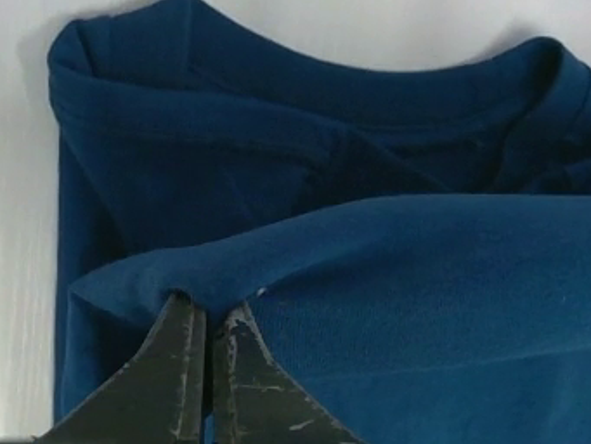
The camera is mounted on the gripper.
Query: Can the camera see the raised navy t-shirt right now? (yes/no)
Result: yes
